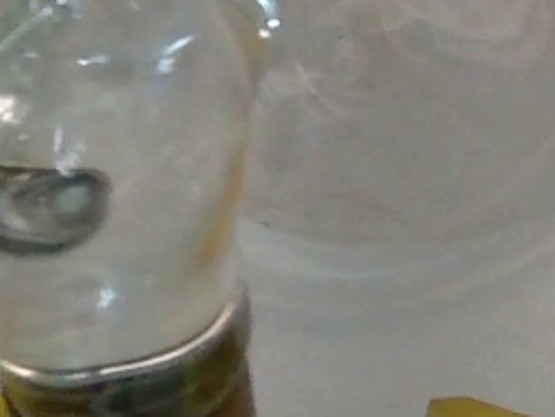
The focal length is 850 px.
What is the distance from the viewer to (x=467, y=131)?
0.16 meters

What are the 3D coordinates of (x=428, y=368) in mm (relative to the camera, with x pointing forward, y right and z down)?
(146, 25, 26)

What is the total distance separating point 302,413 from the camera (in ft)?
0.48

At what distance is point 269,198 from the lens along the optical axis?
0.16 metres

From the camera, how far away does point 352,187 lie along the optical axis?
15.7 centimetres

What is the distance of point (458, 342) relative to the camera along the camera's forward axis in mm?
146

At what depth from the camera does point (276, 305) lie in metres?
0.15

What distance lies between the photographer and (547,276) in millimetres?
147

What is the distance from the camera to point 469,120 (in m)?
0.16

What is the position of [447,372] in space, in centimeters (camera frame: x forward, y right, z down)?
(14.5, 2.8, 2.7)

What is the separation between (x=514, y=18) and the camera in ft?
0.53

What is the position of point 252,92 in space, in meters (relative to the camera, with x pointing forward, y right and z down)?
(0.163, -0.005, -0.022)
